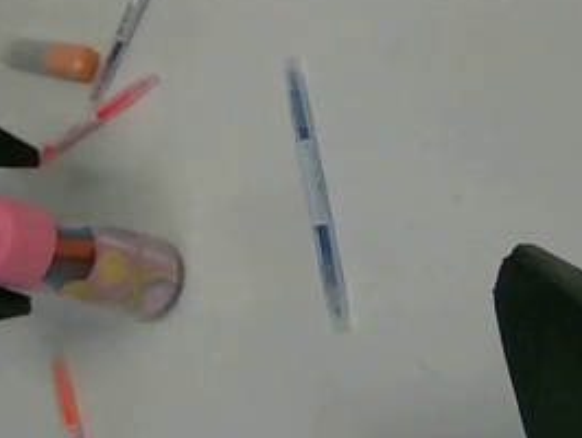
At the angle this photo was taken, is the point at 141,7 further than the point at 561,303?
Yes

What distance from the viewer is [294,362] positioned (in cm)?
43.9

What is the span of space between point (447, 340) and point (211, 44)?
238 mm

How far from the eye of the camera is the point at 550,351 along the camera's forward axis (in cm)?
12.8

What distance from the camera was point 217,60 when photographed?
0.516m

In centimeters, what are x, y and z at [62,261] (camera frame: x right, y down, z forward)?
(-11.5, 2.1, 43.2)

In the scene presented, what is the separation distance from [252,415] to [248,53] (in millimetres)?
203

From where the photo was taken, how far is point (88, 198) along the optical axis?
22.33 inches

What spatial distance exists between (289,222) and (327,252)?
3.2 centimetres

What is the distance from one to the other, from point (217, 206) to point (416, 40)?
0.485 feet

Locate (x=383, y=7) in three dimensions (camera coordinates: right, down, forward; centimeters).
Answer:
(4.8, -11.1, 44.5)

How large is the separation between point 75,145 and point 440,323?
1.004 ft

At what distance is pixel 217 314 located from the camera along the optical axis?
1.566 feet

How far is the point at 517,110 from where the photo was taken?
389mm

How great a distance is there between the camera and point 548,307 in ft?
0.420

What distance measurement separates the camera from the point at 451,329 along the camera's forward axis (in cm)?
39.0

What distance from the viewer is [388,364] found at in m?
0.407

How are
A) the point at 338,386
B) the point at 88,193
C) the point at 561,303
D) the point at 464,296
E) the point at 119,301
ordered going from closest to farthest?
the point at 561,303, the point at 464,296, the point at 338,386, the point at 119,301, the point at 88,193

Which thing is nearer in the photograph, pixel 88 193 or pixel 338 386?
pixel 338 386

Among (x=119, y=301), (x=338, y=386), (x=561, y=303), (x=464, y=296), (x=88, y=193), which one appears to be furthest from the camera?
(x=88, y=193)

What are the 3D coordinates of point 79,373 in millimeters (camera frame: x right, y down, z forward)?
(-131, 95, 538)

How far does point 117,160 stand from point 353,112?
0.185 m
